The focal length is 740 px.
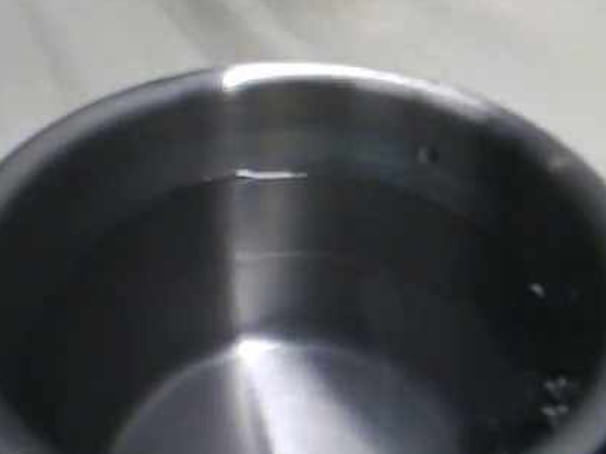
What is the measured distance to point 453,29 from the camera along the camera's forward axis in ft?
1.128

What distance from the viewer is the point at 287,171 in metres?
0.130

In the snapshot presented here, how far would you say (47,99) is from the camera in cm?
28.6

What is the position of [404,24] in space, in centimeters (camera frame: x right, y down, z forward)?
(4.8, -9.6, 34.7)

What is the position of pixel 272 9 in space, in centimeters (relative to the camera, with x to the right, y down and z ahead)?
(-1.5, -10.8, 35.8)

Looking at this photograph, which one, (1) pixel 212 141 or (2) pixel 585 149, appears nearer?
(1) pixel 212 141

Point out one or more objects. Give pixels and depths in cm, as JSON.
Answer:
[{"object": "cup", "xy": [290, 324], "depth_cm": 14.6}]

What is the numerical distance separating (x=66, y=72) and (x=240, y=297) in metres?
0.199

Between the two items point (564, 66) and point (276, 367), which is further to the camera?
point (564, 66)

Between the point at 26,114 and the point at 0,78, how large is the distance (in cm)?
3.4

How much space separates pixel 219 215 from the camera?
0.438ft

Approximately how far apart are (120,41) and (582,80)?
0.199 metres

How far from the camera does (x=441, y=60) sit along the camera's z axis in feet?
1.047

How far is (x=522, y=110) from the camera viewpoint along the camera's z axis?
0.290 m

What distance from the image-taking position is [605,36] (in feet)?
1.120

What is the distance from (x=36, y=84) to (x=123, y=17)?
0.073 metres

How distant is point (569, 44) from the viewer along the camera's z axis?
0.334m

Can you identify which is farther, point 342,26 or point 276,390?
point 342,26
